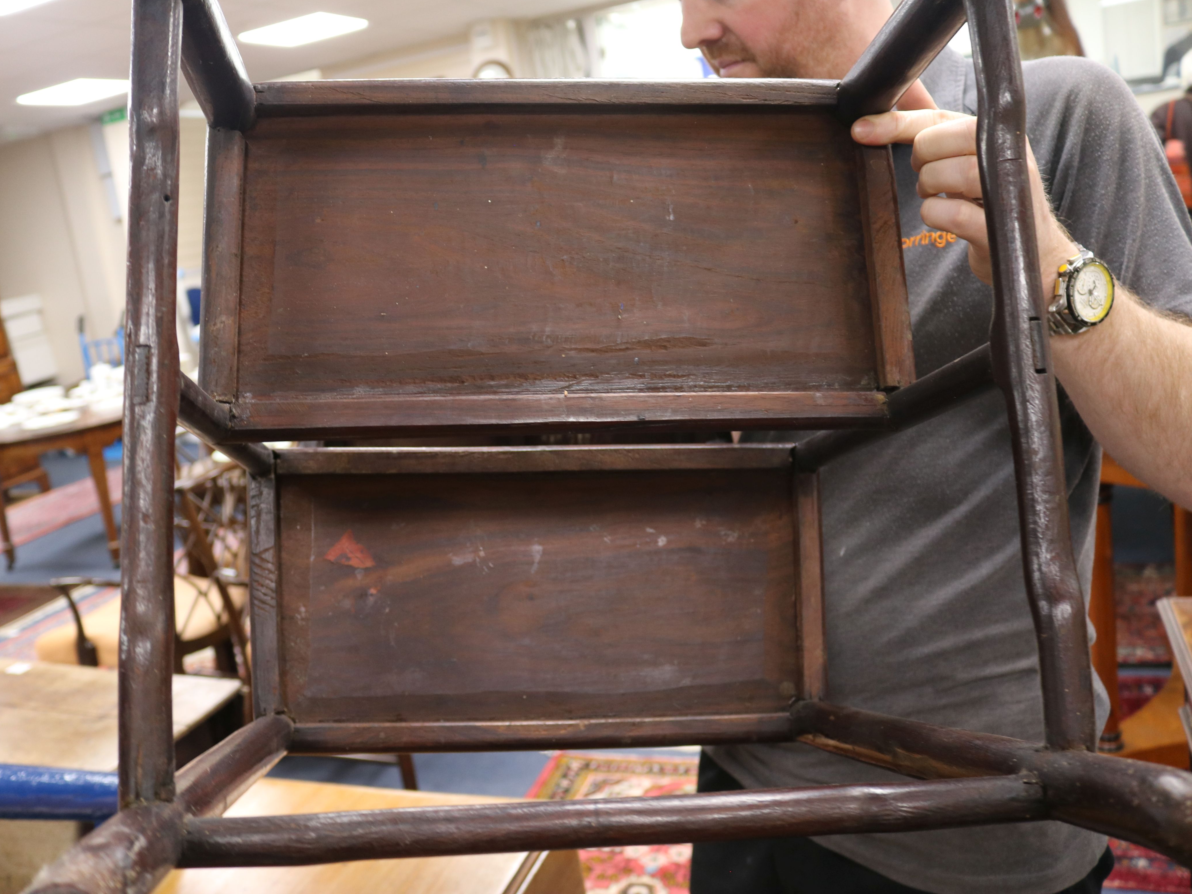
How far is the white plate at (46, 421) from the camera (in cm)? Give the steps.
Opposite edges: (19, 425), (80, 415)
Real size ≈ 31.4 cm
Size in the image = √((80 − 19)² + (425 − 415)²) = 62 px
Focal length ≈ 940 px
Distance = focal length × real size / size in the image = 940 × 31.4 / 62 = 476.1 cm
